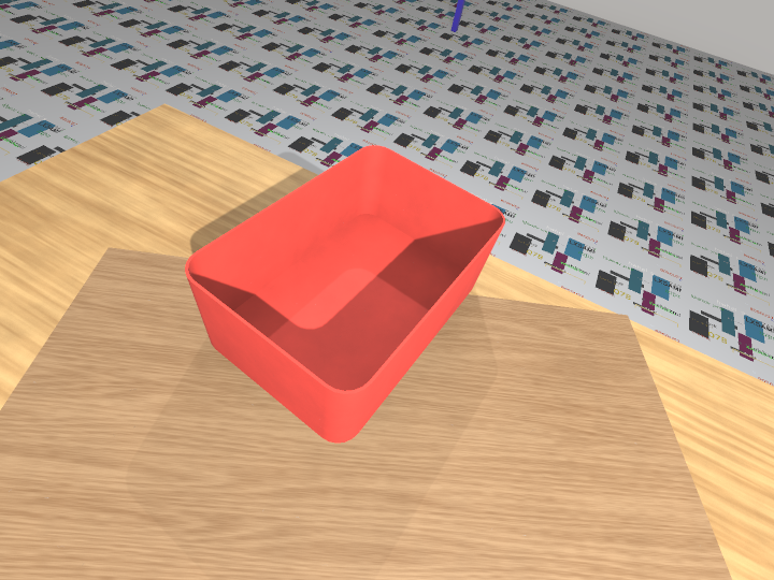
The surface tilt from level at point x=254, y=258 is 90°.
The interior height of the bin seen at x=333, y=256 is 94 millimeters.
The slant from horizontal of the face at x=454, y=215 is 90°.
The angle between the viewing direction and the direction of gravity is 39°.
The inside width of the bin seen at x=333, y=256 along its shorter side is 164 millimeters.
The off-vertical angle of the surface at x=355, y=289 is 90°.
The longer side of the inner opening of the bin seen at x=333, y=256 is 243 millimeters.
